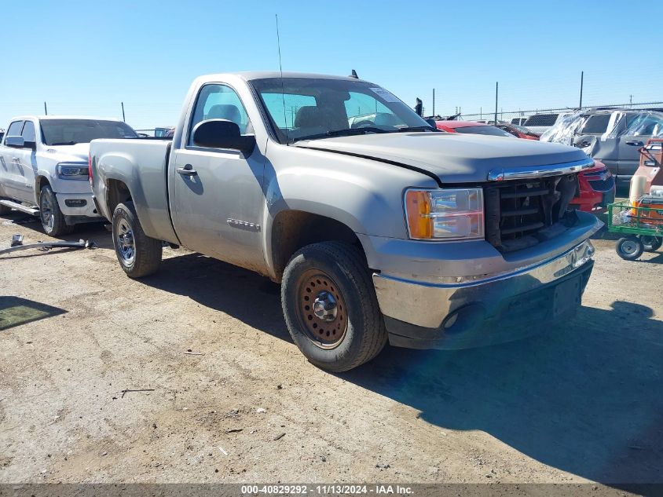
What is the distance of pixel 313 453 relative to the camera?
2.88 meters

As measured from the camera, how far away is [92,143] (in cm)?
627

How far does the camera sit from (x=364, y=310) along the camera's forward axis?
336 cm

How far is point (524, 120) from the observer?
2413cm

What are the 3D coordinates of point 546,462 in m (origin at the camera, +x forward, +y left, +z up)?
(2.77, -1.07, -1.06)

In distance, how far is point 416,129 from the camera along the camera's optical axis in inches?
182

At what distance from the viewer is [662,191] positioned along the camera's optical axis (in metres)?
6.37

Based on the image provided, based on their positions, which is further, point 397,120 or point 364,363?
point 397,120

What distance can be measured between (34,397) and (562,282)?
11.3ft

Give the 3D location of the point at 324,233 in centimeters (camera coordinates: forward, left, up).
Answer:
(397, 5, 11)

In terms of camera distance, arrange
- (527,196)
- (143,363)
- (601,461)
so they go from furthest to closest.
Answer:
(143,363) > (527,196) > (601,461)

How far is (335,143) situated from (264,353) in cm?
163

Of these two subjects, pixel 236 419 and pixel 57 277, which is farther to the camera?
pixel 57 277

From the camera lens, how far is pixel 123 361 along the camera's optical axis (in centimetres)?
405

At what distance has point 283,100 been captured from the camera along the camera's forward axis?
4312 mm

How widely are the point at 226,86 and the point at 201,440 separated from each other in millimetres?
2824

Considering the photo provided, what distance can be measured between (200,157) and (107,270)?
9.43 ft

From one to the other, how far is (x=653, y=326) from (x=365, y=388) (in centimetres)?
246

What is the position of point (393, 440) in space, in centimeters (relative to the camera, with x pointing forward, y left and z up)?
(297, -33, -103)

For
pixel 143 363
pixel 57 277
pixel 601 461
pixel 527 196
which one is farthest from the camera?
pixel 57 277

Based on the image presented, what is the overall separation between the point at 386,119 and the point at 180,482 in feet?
10.4

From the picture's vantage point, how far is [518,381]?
3.56 metres

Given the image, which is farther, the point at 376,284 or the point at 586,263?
the point at 586,263
